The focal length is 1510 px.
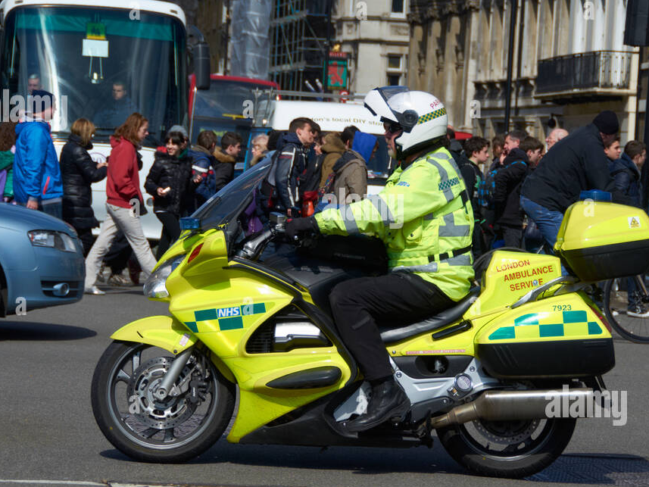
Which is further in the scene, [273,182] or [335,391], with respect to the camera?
[273,182]

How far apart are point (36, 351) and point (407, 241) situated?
5.17m

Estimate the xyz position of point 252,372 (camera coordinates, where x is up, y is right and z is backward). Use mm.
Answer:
(-596, -333, -7022)

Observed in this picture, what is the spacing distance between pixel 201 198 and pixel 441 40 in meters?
47.5

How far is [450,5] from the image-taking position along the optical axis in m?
61.1

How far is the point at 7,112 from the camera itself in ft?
66.9

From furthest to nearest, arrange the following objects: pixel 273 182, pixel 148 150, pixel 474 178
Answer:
pixel 148 150 > pixel 474 178 > pixel 273 182

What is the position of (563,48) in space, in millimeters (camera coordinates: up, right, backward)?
(6275, 7714, -48636)

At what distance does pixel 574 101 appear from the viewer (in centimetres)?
4648

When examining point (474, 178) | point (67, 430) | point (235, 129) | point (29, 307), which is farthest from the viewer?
point (235, 129)

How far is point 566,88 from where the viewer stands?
1797 inches

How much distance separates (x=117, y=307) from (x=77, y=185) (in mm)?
2152

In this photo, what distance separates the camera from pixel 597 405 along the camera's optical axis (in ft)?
22.9

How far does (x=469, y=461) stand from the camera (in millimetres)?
7265

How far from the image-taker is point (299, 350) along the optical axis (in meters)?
7.06

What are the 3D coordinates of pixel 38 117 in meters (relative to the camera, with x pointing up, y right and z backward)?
(1.41, -3.18, -16.93)

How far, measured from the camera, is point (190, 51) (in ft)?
70.0

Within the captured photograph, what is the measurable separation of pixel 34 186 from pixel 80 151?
2.05 ft

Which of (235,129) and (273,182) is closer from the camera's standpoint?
(273,182)

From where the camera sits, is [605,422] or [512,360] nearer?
[512,360]

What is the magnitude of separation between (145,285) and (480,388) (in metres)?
1.66

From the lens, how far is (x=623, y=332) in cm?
1377

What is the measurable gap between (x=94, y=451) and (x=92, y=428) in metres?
0.72
